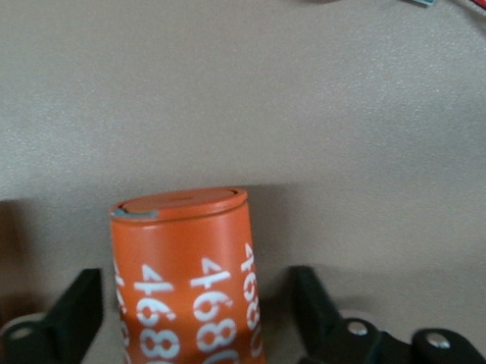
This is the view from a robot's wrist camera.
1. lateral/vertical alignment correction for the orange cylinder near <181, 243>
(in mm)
left: 2, up: 36
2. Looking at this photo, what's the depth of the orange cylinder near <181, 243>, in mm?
111
